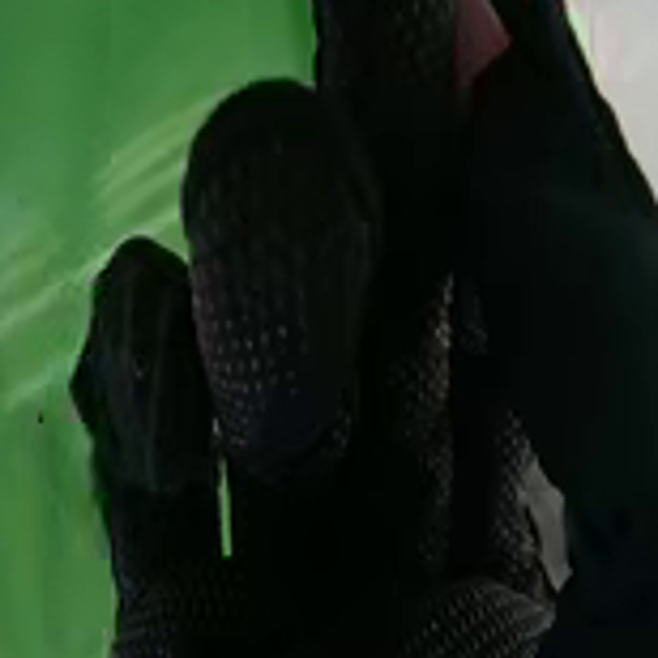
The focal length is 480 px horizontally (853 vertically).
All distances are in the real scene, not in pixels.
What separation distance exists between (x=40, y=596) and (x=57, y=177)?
0.648 m

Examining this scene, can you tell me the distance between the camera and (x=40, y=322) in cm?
118.7

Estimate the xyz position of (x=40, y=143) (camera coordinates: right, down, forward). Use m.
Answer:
(-0.680, -0.247, 1.107)

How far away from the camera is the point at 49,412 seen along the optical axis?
4.052 ft

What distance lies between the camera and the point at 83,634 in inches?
53.78

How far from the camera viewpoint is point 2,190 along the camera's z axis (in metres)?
1.103

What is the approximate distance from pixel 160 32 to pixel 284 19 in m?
0.298

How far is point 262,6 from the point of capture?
3.788ft

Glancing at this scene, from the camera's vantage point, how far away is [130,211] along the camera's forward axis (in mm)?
1194

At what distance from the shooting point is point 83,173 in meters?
1.148

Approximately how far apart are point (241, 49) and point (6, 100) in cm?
53.9

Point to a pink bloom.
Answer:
[476, 23]

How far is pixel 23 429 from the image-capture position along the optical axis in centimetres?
122.2

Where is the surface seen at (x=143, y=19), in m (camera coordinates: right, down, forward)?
(-0.439, -0.412, 1.107)

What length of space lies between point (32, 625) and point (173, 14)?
0.994 m
